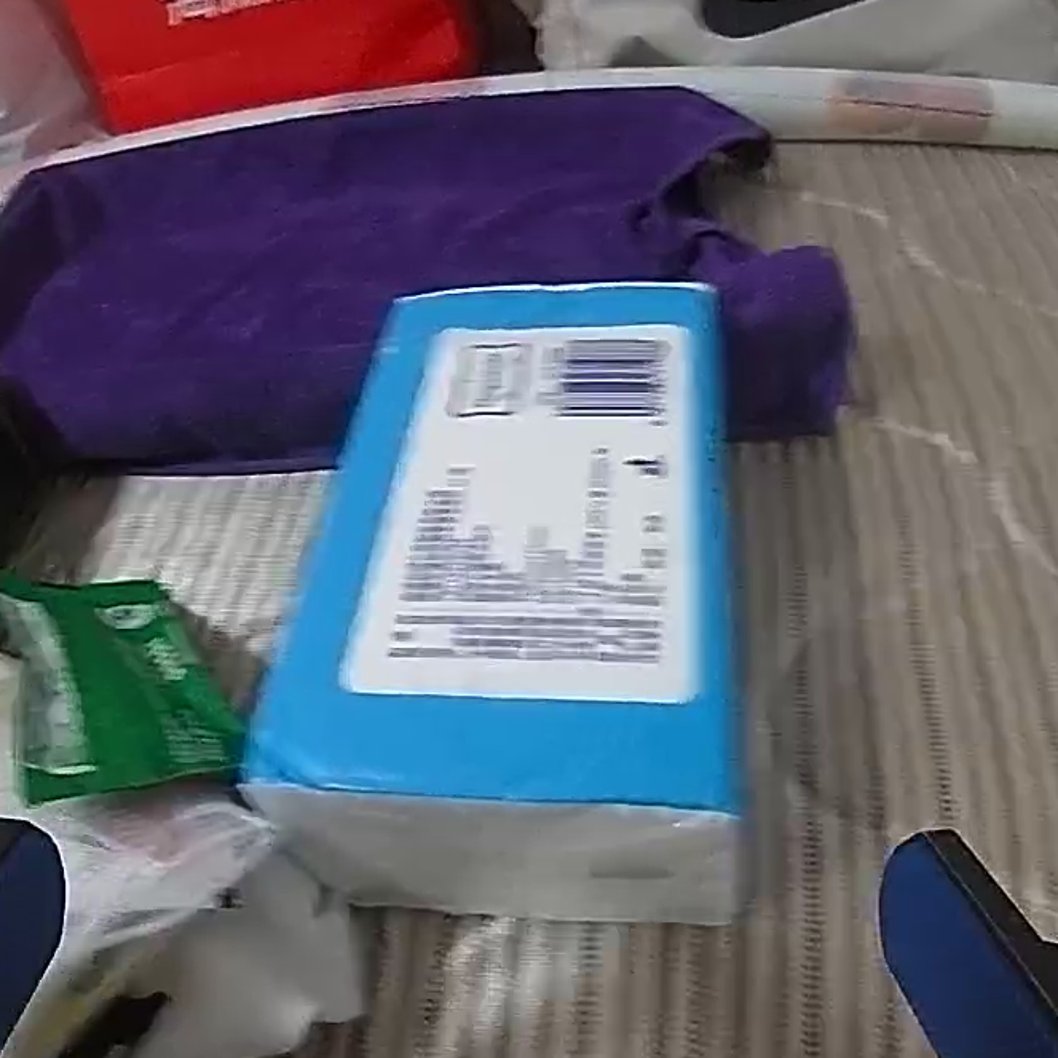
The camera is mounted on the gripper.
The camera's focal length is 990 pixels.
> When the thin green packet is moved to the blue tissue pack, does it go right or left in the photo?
Right.
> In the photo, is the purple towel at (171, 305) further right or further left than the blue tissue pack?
Left.
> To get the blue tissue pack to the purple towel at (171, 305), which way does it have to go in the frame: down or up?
Up.
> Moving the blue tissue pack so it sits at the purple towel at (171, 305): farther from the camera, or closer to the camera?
Farther.
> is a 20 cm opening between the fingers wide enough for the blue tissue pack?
Yes.
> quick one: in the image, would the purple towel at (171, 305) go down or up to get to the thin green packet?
Down.
